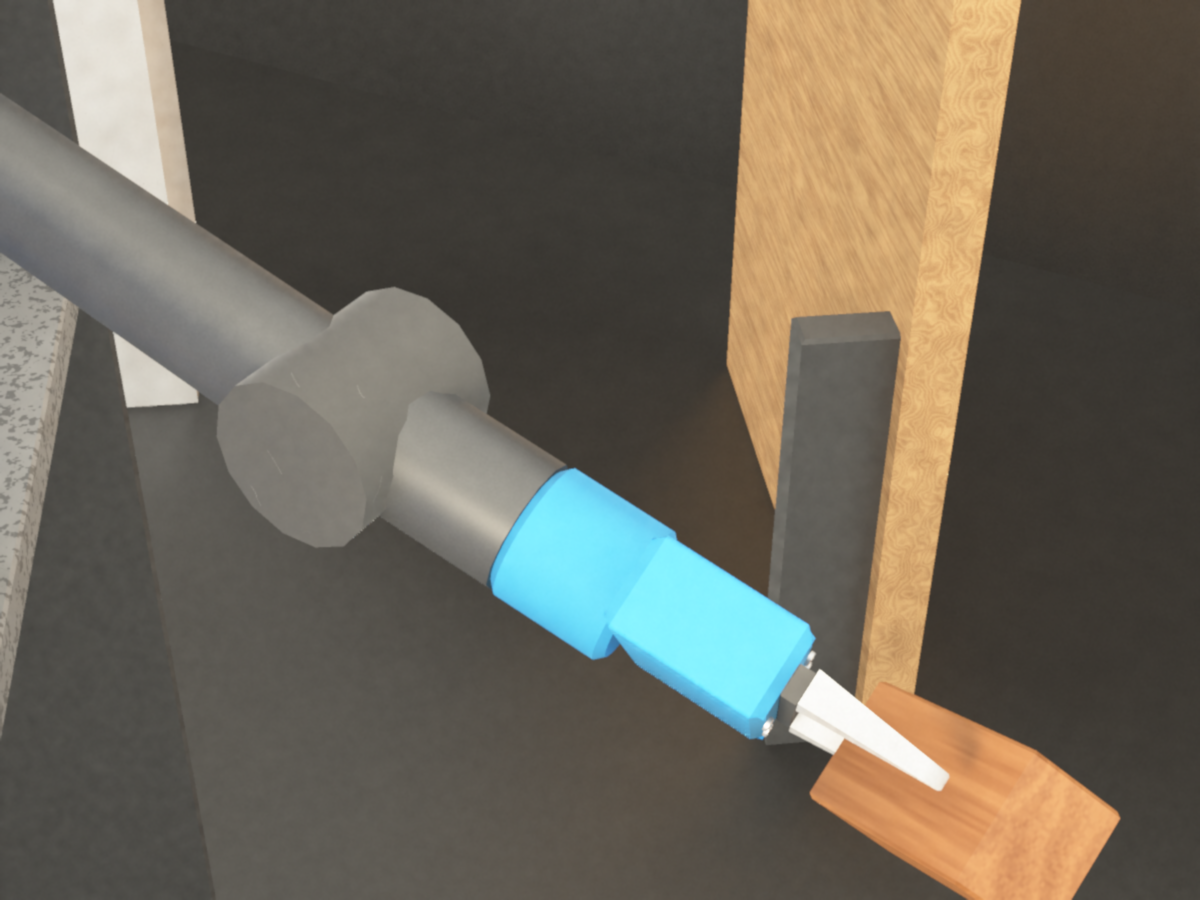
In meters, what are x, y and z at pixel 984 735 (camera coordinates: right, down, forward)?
(0.115, 0.085, 0.547)

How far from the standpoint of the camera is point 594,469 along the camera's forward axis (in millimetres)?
2473

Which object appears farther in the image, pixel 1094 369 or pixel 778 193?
pixel 1094 369

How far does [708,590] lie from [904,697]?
0.099 m

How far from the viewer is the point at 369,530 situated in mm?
2366

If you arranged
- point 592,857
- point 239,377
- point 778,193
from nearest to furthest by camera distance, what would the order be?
point 239,377 → point 592,857 → point 778,193

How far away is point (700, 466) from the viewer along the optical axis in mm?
2480

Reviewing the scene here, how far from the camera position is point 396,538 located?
7.720 ft

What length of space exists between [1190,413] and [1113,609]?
18.24 inches

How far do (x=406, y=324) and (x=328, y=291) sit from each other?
226.6cm

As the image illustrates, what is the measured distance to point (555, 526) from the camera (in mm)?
573

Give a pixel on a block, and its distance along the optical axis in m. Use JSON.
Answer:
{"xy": [979, 812], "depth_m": 0.530}

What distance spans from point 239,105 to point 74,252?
110.97 inches

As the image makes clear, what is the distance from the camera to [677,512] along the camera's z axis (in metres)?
2.400

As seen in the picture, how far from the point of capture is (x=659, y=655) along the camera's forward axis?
0.522m

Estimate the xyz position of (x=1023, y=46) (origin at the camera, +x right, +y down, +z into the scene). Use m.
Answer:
(0.630, -0.600, 2.716)

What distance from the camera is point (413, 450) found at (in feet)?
1.909

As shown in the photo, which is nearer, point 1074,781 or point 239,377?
point 1074,781
